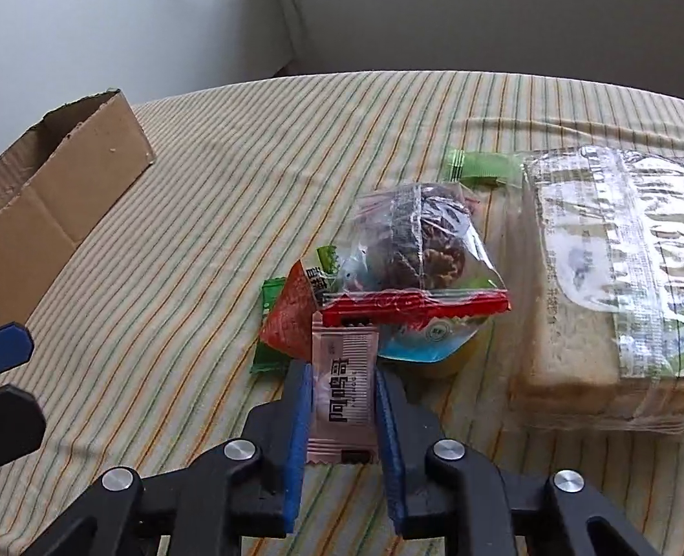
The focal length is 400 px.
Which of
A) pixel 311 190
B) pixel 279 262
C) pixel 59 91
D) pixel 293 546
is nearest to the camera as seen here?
pixel 293 546

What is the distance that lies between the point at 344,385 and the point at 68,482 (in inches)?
4.95

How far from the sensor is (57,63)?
1.010 feet

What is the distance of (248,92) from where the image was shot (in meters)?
0.308

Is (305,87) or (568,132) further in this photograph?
(305,87)

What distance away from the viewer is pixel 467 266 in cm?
11.2

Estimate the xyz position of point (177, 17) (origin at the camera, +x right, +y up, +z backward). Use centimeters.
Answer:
(-23.3, 37.1, -44.3)

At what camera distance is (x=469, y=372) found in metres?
0.123

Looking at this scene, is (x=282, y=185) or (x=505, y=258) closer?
(x=505, y=258)

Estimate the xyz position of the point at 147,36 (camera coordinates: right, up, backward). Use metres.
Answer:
(-0.257, 0.319, -0.410)

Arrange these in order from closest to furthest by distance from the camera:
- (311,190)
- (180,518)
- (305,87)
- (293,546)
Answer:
(180,518) < (293,546) < (311,190) < (305,87)

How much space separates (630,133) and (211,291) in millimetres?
246

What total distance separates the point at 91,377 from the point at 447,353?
0.153 metres

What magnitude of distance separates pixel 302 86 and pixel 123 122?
0.461ft

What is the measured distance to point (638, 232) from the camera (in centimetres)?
9.7

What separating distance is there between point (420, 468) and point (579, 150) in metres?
0.134

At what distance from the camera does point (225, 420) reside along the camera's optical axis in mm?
130

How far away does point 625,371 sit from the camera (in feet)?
0.251

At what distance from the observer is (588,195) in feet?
0.379

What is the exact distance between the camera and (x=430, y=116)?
225 mm

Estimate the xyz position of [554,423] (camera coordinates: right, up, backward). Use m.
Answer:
(0.060, -0.041, -0.096)

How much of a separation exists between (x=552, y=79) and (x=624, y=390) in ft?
0.804
